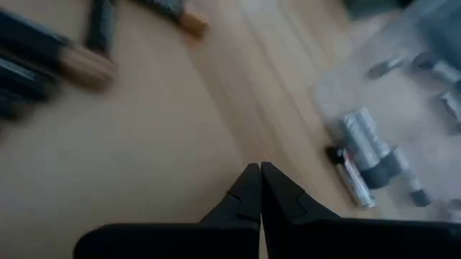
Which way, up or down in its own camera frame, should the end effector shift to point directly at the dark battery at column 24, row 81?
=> Up
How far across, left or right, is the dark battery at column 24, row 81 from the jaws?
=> Left by 8.5 centimetres
